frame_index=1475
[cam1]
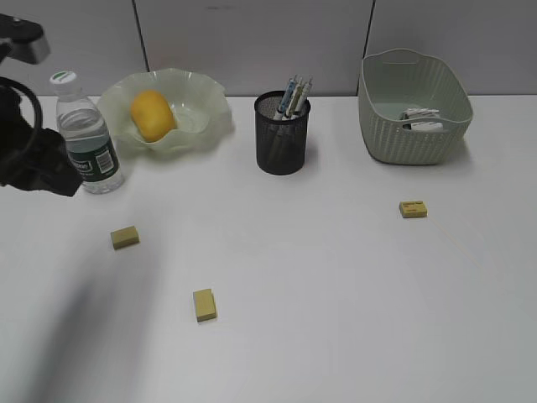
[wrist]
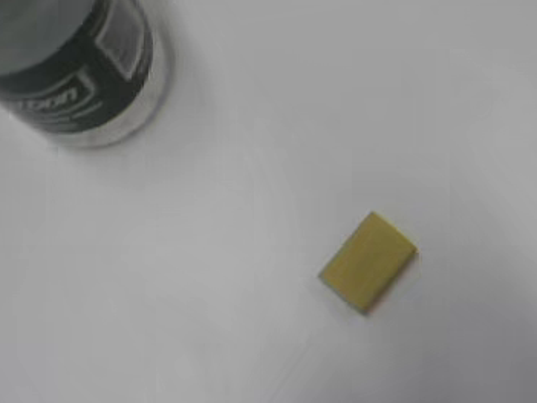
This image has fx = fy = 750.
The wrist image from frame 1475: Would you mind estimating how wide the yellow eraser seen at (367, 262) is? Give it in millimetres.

32 millimeters

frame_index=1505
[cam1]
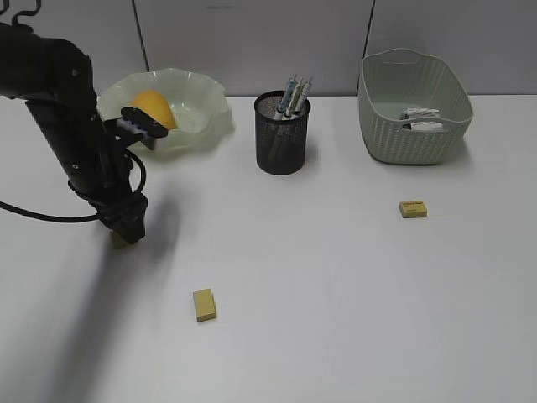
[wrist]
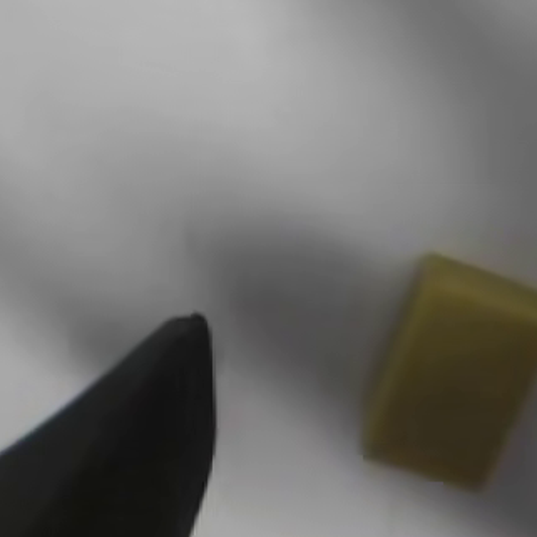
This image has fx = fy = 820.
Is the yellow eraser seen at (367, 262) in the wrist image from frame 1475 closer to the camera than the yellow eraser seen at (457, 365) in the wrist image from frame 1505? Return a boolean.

false

